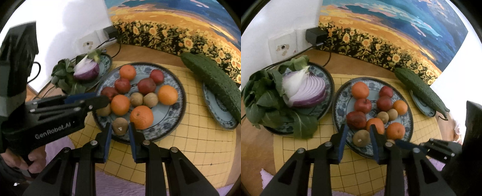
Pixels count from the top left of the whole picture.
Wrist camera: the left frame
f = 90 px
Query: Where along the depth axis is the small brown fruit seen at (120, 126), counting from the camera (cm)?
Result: 11.8
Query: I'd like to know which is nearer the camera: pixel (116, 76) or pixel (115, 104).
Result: pixel (115, 104)
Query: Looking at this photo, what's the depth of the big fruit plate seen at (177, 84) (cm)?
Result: 15.0
